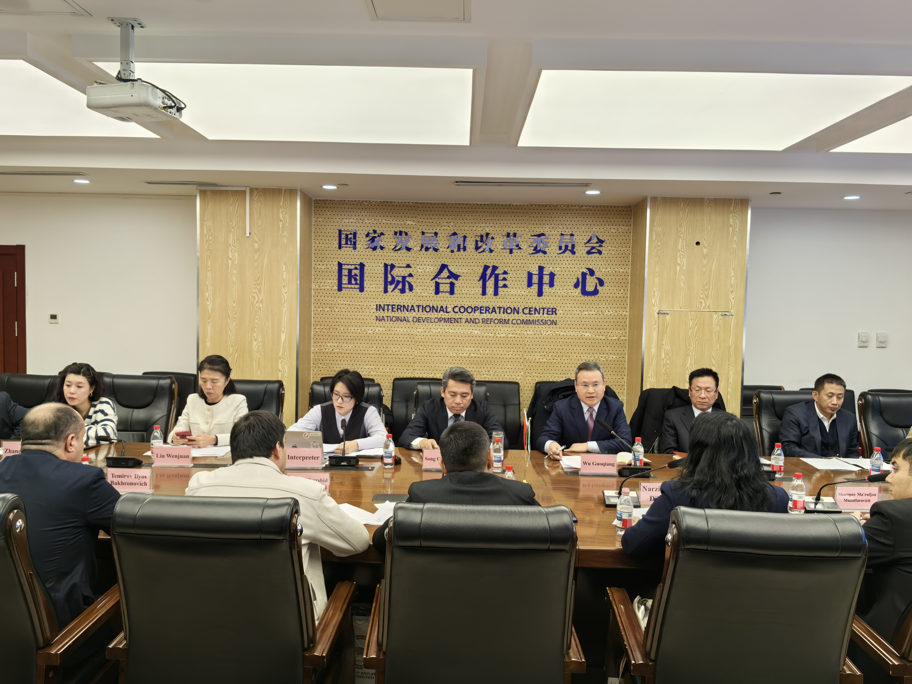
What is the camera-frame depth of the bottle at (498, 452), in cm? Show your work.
Edges: (498, 432), (496, 473)
Actual size parallel to the image plane ≈ 22.5 cm
Size in the image = √((498 − 496)² + (473 − 432)²) = 41 px
Focal length ≈ 710 px
Distance = focal length × actual size / size in the image = 710 × 22.5 / 41 = 389.6 cm
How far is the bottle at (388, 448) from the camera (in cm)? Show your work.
Edges: (389, 432), (388, 468)
Actual size parallel to the image plane ≈ 19.7 cm
Size in the image = √((389 − 388)² + (468 − 432)²) = 36 px
Distance = focal length × actual size / size in the image = 710 × 19.7 / 36 = 388.5 cm
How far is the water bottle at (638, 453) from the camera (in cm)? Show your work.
Edges: (637, 436), (638, 466)
Actual size parallel to the image plane ≈ 16.3 cm
Size in the image = √((638 − 637)² + (466 − 436)²) = 30 px
Distance = focal length × actual size / size in the image = 710 × 16.3 / 30 = 385.8 cm
